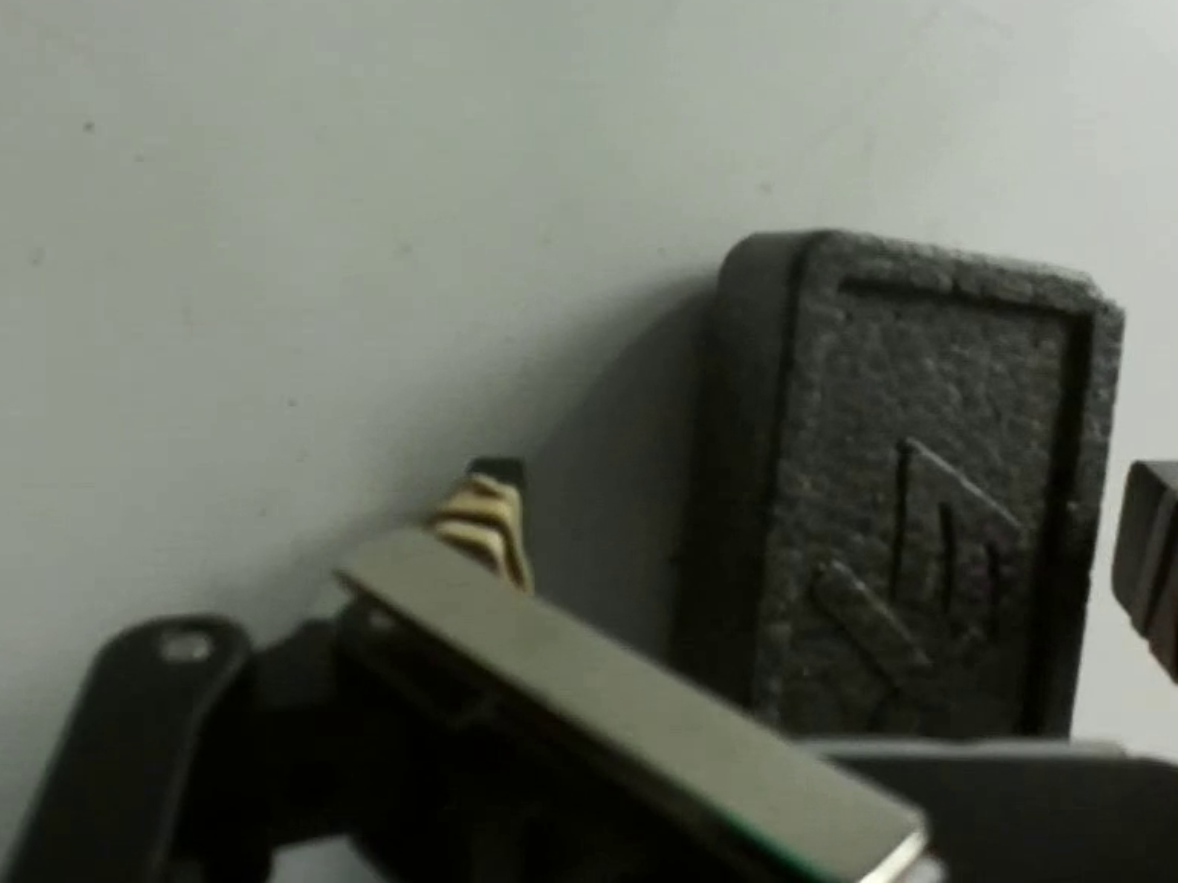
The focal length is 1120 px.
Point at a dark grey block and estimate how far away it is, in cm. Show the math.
Position in the image: (909, 361)
Opposite edges: (698, 467), (1098, 519)
Span in pixels = √((1098 - 698)² + (519 - 467)²) = 403 px
Actual span ≈ 5.5 cm
Distance from the camera = focal length × actual span / span in pixels = 1120 × 5.5 / 403 = 15.3 cm
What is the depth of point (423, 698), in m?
0.103
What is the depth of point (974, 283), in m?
0.147
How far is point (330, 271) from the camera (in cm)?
15.9
